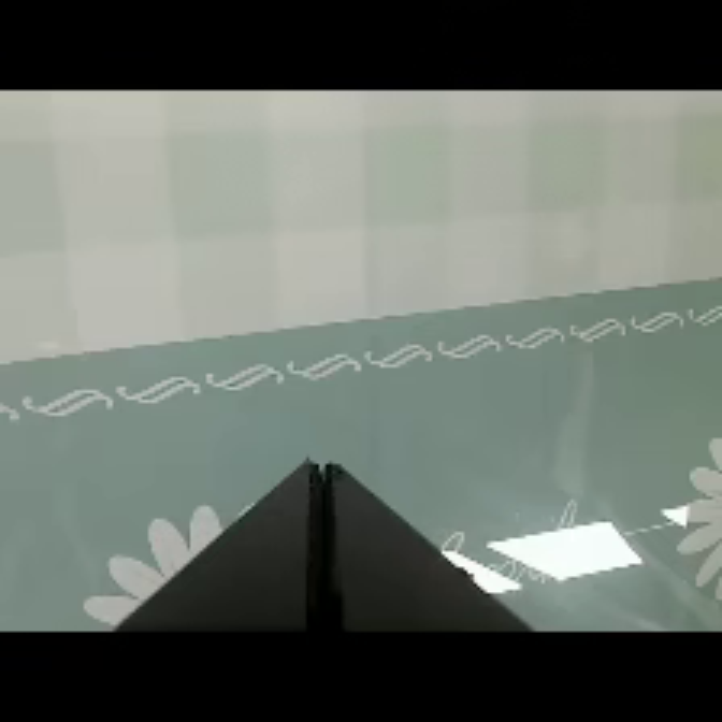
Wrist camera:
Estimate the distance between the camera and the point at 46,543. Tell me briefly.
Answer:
The camera is 30.8cm from the point at 46,543.
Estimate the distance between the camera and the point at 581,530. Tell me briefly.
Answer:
The camera is 40.3cm from the point at 581,530.
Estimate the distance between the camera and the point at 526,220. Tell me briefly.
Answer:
The camera is 34.6cm from the point at 526,220.
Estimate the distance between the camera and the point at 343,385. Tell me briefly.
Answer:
The camera is 33.6cm from the point at 343,385.
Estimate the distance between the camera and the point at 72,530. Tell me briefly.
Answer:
The camera is 31.1cm from the point at 72,530.
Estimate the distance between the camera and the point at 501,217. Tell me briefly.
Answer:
The camera is 34.2cm from the point at 501,217.
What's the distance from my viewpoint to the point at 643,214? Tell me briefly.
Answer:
The camera is 36.6cm from the point at 643,214.
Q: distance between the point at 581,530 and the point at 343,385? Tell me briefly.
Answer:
They're about 16.1cm apart.
